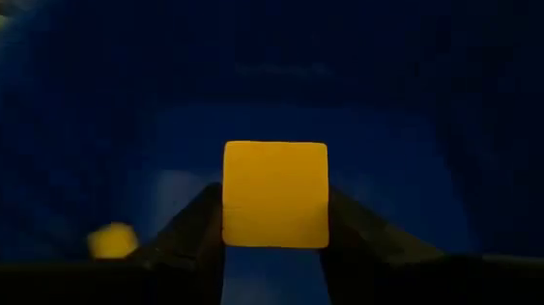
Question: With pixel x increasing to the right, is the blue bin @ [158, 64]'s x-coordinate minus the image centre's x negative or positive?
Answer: Negative.

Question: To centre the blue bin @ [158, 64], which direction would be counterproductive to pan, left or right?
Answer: Right.

